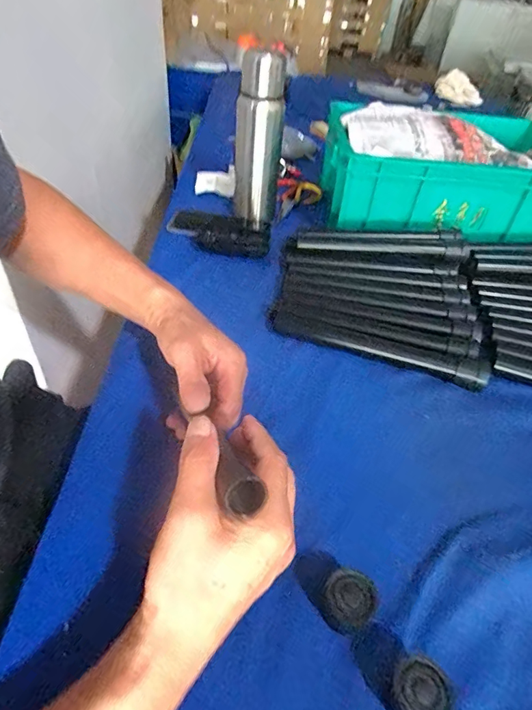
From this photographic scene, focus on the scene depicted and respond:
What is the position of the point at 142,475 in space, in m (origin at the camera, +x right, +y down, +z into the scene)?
(-0.117, 0.113, 0.416)

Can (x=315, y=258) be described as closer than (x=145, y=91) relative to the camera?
Yes

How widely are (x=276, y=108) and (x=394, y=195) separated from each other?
22.1 centimetres

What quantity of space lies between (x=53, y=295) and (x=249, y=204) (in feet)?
1.65

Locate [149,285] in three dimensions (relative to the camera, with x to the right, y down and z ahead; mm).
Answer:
(-111, -66, 418)

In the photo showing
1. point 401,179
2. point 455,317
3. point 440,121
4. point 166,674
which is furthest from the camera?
point 440,121

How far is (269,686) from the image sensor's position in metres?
0.29

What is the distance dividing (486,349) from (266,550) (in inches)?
15.59

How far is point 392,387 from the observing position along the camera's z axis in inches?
19.34

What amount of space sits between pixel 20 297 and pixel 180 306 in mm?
570

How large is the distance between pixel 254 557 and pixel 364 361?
1.033 ft

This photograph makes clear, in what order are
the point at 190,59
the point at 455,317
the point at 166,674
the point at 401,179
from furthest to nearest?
the point at 190,59, the point at 401,179, the point at 455,317, the point at 166,674

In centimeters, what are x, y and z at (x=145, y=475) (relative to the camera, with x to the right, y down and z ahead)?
(-11.4, 11.4, 41.6)

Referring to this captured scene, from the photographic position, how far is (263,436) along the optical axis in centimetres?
29.4

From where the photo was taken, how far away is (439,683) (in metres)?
0.26

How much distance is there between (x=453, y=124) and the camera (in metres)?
0.72

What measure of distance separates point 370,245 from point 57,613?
56.6cm

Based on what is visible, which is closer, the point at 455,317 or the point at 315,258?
the point at 455,317

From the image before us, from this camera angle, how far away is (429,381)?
19.52 inches

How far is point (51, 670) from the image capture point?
300 mm

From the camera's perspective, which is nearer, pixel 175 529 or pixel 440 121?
pixel 175 529

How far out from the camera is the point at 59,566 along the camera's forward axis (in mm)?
351

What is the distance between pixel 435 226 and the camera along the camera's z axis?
2.256ft
